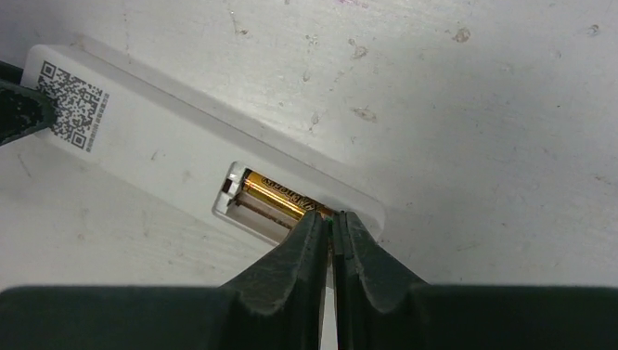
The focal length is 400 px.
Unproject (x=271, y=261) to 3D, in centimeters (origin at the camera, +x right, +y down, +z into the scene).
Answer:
(-0.8, 2.0, 9.4)

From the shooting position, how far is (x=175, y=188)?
6.21 inches

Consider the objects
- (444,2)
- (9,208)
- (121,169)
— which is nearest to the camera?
(444,2)

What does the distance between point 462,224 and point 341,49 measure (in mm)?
84

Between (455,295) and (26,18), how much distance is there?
0.205 meters

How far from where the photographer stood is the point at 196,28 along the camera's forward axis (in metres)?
0.159

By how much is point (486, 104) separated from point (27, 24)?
0.189 m

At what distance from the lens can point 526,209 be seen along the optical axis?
0.498 ft

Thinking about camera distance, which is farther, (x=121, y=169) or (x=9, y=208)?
(x=9, y=208)

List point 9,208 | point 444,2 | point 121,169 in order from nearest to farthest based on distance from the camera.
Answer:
point 444,2 < point 121,169 < point 9,208

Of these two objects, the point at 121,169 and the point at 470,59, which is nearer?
the point at 470,59

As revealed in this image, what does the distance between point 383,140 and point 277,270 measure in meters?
0.084

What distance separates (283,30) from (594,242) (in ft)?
0.479

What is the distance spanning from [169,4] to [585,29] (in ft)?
0.497

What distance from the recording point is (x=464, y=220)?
0.521 feet

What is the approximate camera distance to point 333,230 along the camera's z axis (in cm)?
13.5

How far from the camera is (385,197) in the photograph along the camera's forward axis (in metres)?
0.163

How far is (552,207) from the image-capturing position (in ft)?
0.490

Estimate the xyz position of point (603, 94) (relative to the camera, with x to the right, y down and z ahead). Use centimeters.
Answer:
(10.4, -2.8, 13.3)

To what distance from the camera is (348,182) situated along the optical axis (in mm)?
165

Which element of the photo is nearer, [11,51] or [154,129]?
[154,129]

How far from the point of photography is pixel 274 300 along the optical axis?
0.069 meters

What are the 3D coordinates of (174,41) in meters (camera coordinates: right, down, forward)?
(-0.053, -0.053, 0.162)
